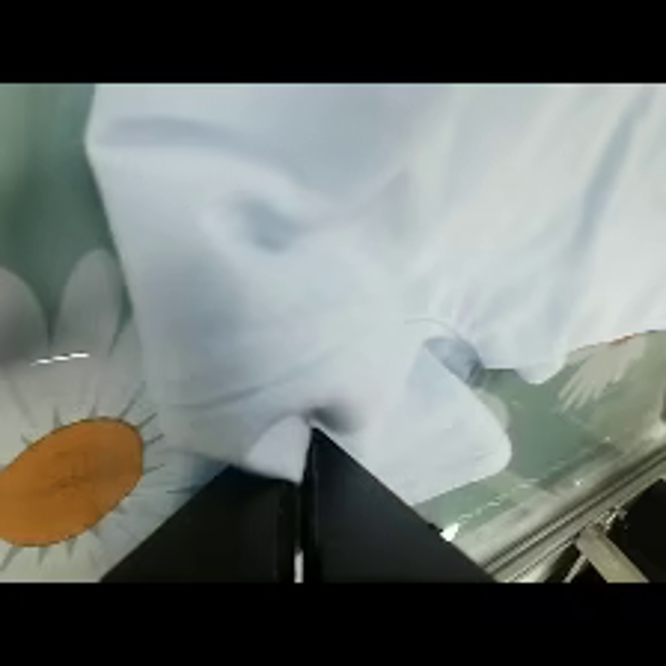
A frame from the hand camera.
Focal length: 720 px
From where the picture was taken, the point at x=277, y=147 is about 15.7 cm away.
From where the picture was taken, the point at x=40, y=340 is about 14.4 cm away.
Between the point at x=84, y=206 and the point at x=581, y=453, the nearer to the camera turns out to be the point at x=84, y=206.
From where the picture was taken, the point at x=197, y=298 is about 16.3 cm away.
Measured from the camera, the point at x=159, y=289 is 15.6 cm away.
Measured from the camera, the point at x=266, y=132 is 15.3 cm away.
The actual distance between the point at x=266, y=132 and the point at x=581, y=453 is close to 37.1 cm.
